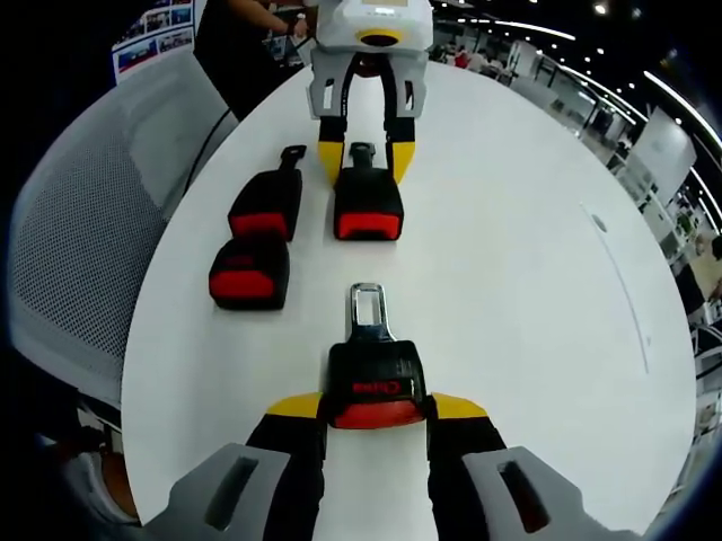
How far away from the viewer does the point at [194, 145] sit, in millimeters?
264 millimeters
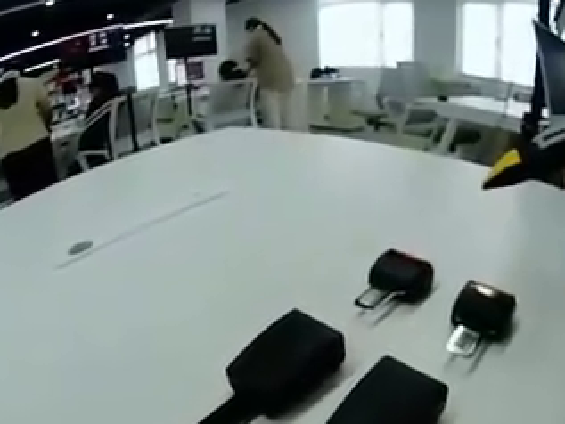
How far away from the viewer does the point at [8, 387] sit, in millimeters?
243 millimeters
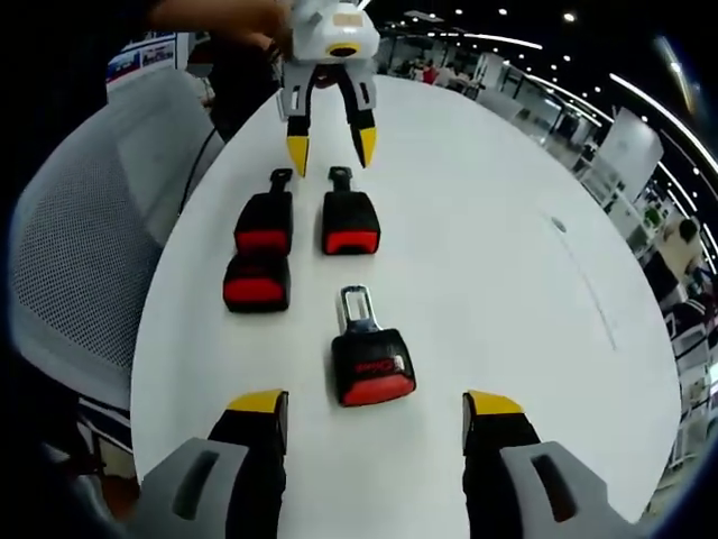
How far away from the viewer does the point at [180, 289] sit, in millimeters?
174 millimeters
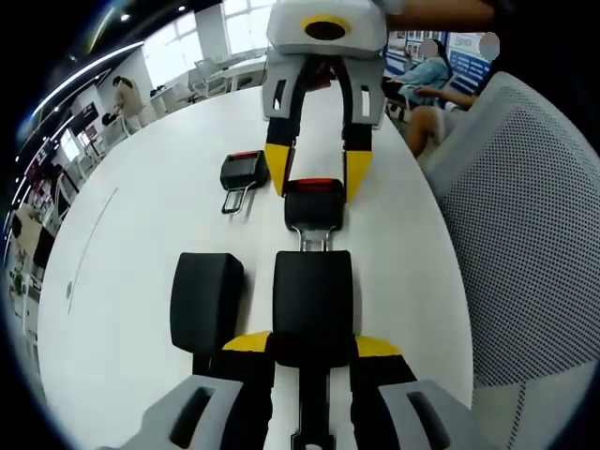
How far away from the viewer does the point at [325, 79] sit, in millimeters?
149 millimeters
